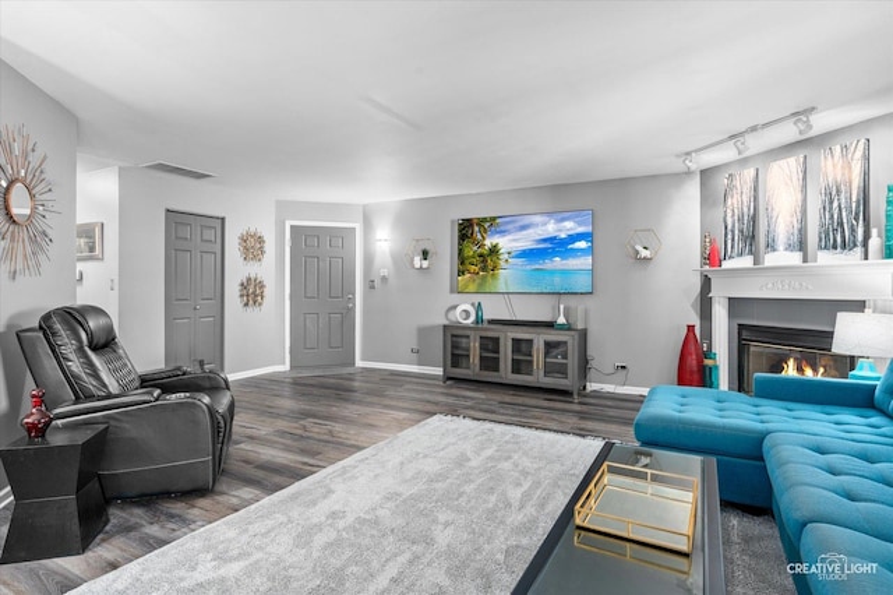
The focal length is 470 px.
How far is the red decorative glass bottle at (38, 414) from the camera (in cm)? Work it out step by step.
Edge pixels: (43, 390), (29, 439)
Physical size ≈ 22.8 cm
Size in pixels = √((43 − 29)² + (439 − 390)²) = 51 px
Distance from the camera = focal length × physical size / size in pixels = 470 × 22.8 / 51 = 210.1 cm
